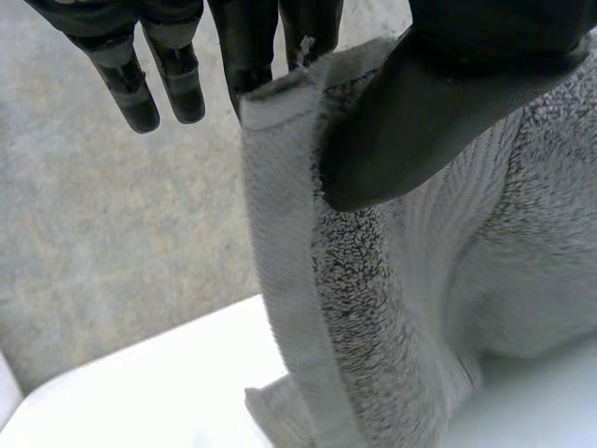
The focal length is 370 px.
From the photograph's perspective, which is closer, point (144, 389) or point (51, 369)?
point (144, 389)

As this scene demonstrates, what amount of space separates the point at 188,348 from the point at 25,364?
0.260 meters

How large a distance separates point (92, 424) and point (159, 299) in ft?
0.743

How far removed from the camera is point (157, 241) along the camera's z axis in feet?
1.957

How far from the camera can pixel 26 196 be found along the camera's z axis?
0.528 metres

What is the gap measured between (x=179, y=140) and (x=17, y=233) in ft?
0.891

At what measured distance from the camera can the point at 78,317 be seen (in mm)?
568

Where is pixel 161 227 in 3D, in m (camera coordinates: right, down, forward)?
(-0.225, 0.000, 0.597)

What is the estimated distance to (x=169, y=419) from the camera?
0.368 m

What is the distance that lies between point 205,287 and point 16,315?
276mm

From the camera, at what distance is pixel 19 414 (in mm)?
481

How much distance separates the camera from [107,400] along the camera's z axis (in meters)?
0.444

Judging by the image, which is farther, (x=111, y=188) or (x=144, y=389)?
(x=111, y=188)

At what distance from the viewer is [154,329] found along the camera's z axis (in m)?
0.608

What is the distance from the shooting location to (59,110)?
20.90 inches

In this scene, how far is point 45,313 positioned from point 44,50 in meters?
0.385

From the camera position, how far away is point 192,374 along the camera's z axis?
1.459 ft

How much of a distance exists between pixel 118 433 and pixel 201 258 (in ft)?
0.979

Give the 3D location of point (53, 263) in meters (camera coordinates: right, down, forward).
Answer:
(-0.372, 0.055, 0.549)

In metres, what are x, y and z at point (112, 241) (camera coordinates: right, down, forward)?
(-0.294, 0.022, 0.574)
